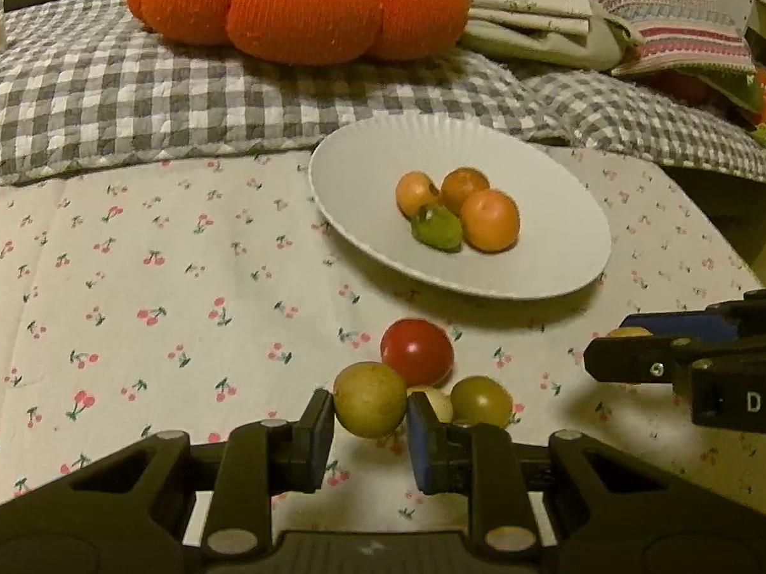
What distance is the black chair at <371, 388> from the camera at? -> No black chair in view, so I can't say.
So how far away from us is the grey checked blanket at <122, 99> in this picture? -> 32.6 cm
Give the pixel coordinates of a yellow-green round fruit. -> <370, 394>
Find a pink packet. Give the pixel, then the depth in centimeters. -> I can't spot any pink packet.
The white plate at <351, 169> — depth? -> 32.9 cm
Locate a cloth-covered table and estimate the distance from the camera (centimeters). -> <59, 271>, 25.6 cm
